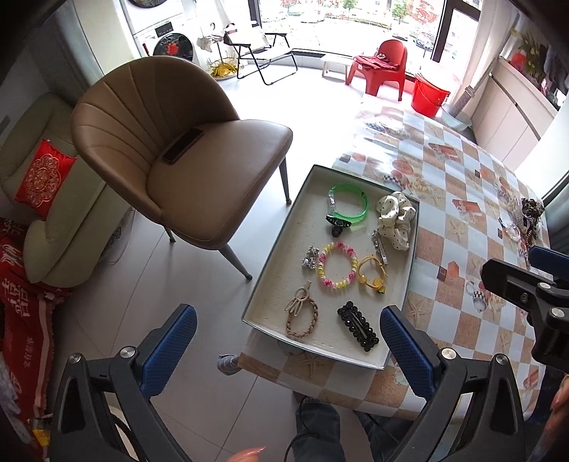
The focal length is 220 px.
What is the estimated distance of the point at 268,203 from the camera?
3.475 ft

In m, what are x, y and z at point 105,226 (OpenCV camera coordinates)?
(-0.961, -0.085, 0.866)

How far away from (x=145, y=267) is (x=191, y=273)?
0.294 meters

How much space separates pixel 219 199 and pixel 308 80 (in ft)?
5.720

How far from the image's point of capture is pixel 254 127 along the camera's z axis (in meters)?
0.667

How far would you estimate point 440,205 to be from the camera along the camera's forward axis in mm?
377

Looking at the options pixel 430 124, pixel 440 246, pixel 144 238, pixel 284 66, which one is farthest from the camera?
pixel 284 66

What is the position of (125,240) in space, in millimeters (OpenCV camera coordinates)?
(-939, -17, 1028)

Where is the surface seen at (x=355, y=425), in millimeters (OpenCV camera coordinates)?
(279, 748, 632)

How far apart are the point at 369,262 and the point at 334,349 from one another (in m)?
0.147

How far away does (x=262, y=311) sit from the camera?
31.4cm

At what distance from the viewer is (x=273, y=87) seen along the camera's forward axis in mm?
1546

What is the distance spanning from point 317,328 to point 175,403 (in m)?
0.906

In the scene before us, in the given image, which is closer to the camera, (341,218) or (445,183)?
(341,218)

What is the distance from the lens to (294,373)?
275 millimetres

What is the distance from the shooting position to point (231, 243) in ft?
3.228

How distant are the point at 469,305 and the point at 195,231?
24.81 inches

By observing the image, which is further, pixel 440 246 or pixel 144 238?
pixel 144 238

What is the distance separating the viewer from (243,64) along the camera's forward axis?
176.1 centimetres

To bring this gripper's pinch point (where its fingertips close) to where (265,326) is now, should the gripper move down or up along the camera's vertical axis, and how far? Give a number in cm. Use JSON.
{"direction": "down", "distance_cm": 8.8}

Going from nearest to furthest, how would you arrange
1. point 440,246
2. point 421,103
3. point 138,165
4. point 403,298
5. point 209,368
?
point 403,298, point 440,246, point 138,165, point 209,368, point 421,103

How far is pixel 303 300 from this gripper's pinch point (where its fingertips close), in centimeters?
18.5

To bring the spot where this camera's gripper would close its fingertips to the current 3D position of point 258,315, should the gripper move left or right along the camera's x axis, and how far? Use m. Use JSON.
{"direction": "left", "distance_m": 0.042}

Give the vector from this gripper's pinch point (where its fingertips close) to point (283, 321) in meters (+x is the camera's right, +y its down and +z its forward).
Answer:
(-0.004, 0.080, 0.176)

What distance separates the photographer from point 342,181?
0.381 m

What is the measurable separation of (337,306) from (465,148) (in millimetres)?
595

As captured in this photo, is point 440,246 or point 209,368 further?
point 209,368
